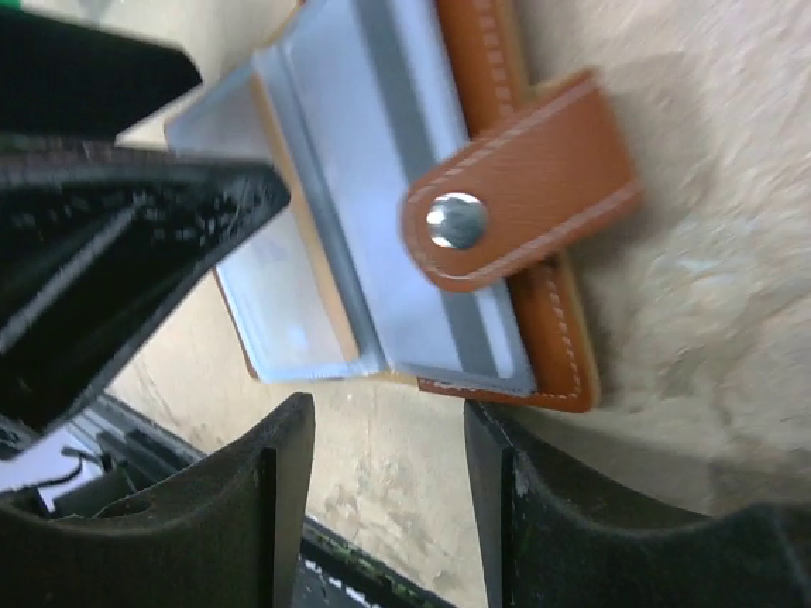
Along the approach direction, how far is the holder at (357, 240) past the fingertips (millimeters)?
28
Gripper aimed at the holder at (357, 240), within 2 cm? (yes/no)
no
